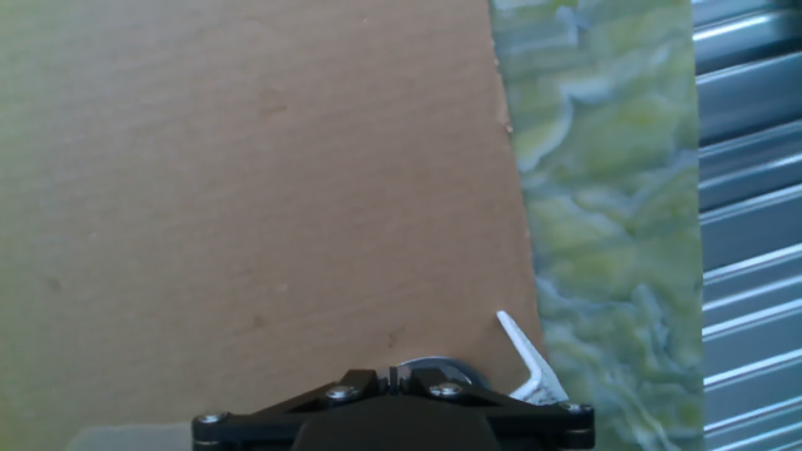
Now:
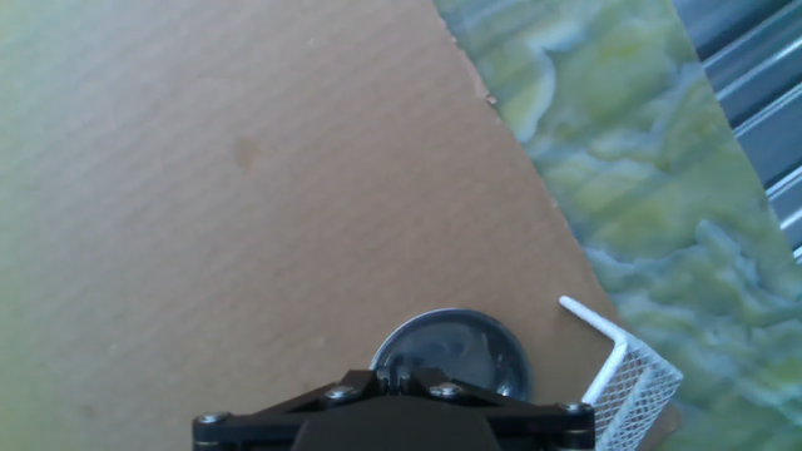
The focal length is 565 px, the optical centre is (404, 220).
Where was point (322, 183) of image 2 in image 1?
[331, 153]
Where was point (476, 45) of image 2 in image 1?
[513, 73]
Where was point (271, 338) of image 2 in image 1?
[239, 273]
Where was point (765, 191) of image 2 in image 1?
[703, 275]
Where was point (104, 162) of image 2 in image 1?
[130, 68]
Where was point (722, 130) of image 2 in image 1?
[691, 216]
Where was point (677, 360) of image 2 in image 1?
[571, 387]
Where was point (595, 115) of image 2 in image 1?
[591, 169]
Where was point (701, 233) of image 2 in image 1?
[636, 294]
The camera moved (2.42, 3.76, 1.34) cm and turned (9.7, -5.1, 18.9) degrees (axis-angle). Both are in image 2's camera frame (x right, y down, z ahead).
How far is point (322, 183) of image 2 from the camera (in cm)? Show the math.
Match in image 1: (331, 153)
Lens distortion: small
With the camera's turn undone = (331, 153) rotated by (-9.7, 5.1, -18.9) degrees = (379, 266)
Disparity in y = 266 - 183 = 83 px
Pixels from centre = 266 - 220 = 46 px
Depth = (focal length * move down - pixels from centre * move ahead) / disparity = (565 * 3.76 - 46 * 1.34) / 83 = (2124.4 - 61.64) / 83 = 2062.76 / 83 = 24.9 cm
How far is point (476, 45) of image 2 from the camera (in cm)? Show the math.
Match in image 1: (513, 73)
Lens distortion: small
With the camera's turn undone = (513, 73) rotated by (-9.7, 5.1, -18.9) degrees = (523, 134)
Disparity in y = 134 - 45 = 89 px
Pixels from centre = 134 - 220 = -86 px
Depth = (focal length * move down - pixels from centre * move ahead) / disparity = (565 * 3.76 - (-86) * 1.34) / 89 = (2124.4 - (-115.24)) / 89 = 2239.64 / 89 = 25.2 cm
